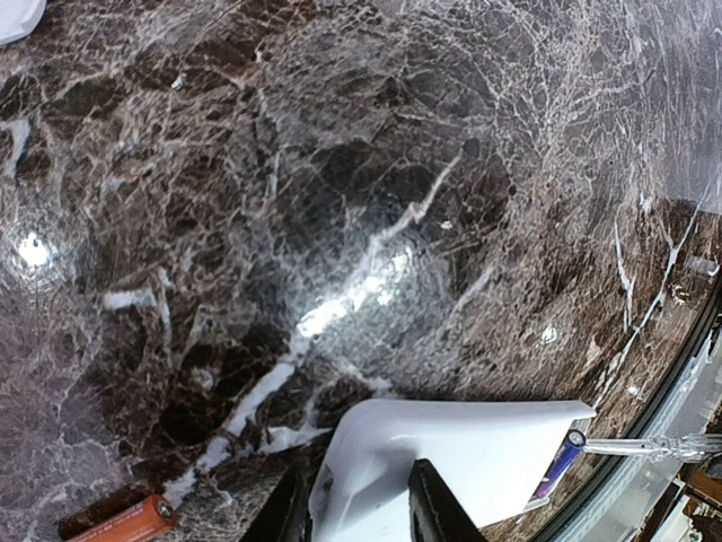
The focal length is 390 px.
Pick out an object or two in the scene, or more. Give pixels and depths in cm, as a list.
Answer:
- orange battery (119, 522): 7.4 cm

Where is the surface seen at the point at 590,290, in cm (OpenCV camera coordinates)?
(10.1, 0.8, 14.2)

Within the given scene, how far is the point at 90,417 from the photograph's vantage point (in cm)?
7.2

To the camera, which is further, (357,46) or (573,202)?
(573,202)

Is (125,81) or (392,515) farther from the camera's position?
(392,515)

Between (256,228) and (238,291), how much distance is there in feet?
0.047

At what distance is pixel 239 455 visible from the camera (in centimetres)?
9.1

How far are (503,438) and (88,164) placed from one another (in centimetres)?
13.3

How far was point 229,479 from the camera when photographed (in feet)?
0.301

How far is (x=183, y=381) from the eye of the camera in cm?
8.1

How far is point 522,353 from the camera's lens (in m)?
0.130

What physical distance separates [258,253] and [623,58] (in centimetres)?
17.2

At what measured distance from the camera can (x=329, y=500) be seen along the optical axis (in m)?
0.088

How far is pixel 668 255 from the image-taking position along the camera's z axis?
0.181 meters

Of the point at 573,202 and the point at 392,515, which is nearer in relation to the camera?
the point at 392,515

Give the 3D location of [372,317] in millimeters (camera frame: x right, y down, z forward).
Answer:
(5, 12, 98)

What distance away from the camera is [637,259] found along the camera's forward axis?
0.524ft

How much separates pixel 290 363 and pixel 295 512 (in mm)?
35
